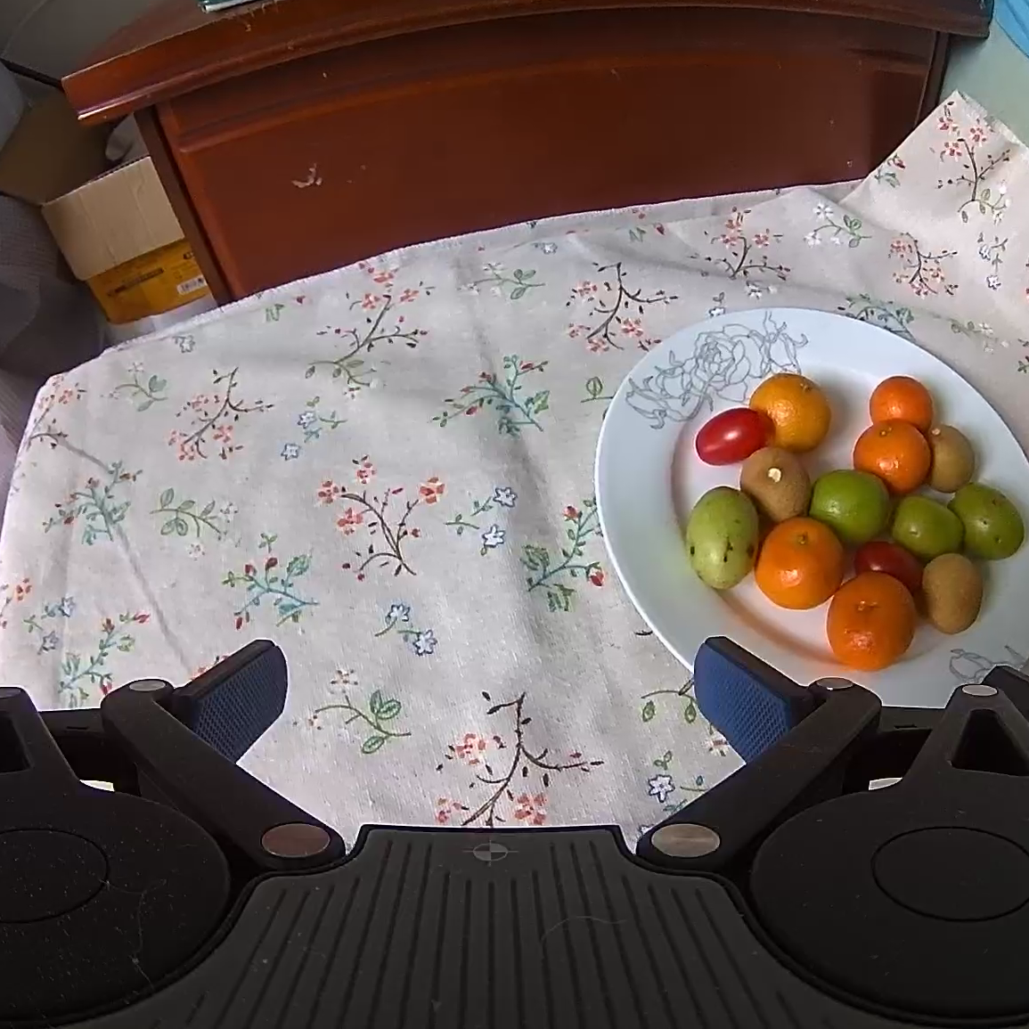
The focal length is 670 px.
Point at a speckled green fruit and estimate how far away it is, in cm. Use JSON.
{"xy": [720, 536], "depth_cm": 21.0}
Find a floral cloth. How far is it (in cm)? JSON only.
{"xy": [348, 513], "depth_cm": 26.5}
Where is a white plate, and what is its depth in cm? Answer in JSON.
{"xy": [632, 493], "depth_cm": 24.1}
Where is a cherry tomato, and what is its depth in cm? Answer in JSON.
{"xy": [731, 435], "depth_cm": 23.8}
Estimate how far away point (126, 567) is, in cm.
26.0
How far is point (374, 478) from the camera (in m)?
0.272
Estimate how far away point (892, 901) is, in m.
0.045
